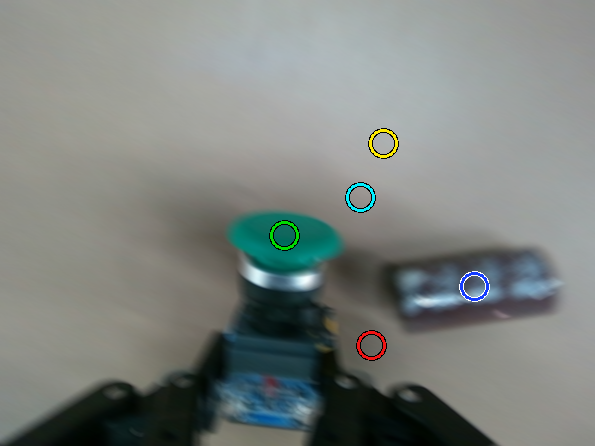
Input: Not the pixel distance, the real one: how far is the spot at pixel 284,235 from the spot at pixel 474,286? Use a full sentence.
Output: The real-world distance between the spot at pixel 284,235 and the spot at pixel 474,286 is approximately 7.9 cm.
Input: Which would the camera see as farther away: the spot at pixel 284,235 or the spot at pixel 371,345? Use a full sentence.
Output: Of the spot at pixel 284,235 and the spot at pixel 371,345, the one sitting further away is the spot at pixel 371,345.
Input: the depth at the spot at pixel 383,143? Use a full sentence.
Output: The distance from the camera to the spot at pixel 383,143 is 15.6 cm.
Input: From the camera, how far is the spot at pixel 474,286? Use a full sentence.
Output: The distance from the camera to the spot at pixel 474,286 is 14.1 cm.
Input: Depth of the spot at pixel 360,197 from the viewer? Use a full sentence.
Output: The photo places the spot at pixel 360,197 at a depth of 16.2 cm.
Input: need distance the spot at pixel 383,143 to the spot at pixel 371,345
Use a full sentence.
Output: From the spot at pixel 383,143 to the spot at pixel 371,345 it is 9.7 cm.
